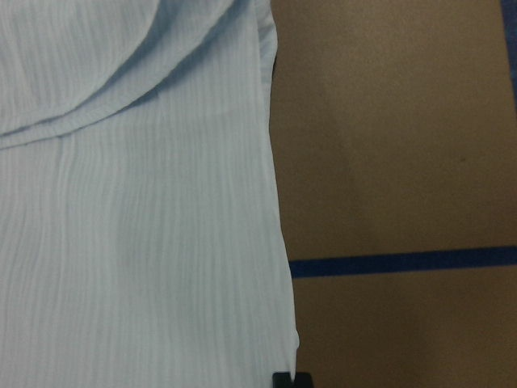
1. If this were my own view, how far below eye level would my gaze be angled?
80 degrees
